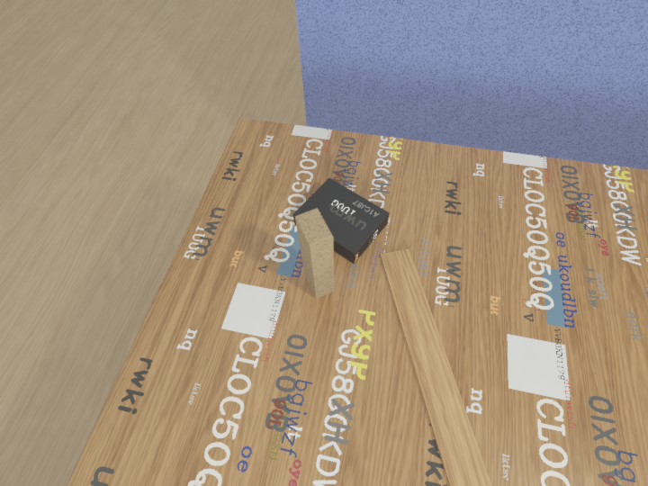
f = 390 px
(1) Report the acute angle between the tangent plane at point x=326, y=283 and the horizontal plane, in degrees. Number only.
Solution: 90
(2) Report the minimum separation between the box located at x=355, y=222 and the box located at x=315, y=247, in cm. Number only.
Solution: 2.3
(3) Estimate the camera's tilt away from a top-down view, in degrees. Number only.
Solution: 31
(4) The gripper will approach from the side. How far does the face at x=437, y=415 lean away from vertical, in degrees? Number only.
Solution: 90
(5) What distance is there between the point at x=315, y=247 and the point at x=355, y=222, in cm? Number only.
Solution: 11.7
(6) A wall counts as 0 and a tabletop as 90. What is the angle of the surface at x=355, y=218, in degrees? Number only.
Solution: 90
